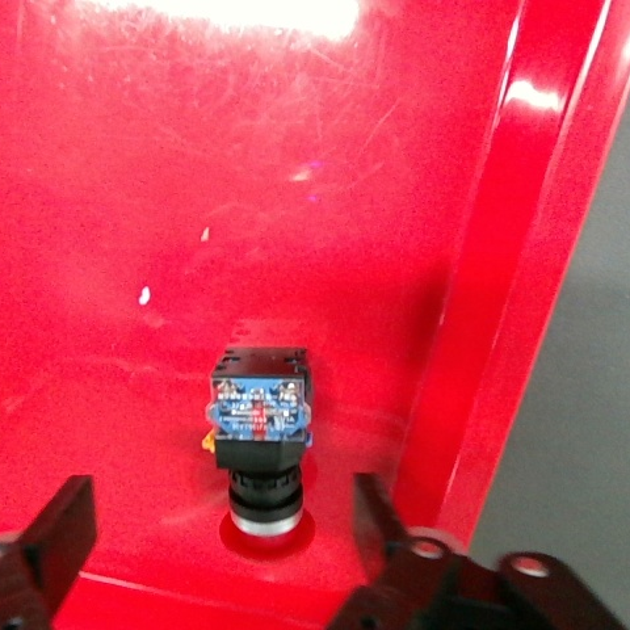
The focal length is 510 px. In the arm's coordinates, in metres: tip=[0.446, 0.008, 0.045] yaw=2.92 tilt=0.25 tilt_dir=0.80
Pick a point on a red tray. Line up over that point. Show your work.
Red tray: at (93, 193)
Where the gripper would land: (237, 471)
Offset right in the picture ≈ -0.055 m
Offset up in the picture ≈ 0.098 m
Picture right, in the arm's axes = (cos(yaw), sin(yaw)) = (cos(2.92), sin(2.92)) = (-0.976, 0.220)
Picture up, in the arm's axes = (-sin(yaw), cos(yaw)) = (-0.220, -0.976)
Move = offset right × picture right + offset up × picture up = -0.055 × (-0.976, 0.220) + 0.098 × (-0.220, -0.976) = (0.032, -0.108) m
Target = tip + move = (0.446, 0.008) + (0.032, -0.108) = (0.478, -0.100) m
Distance to move = √(0.032² + (-0.108)²) = 0.113 m
Lined up already (within 0.02 m)? 0.113 ≥ 0.02, so no
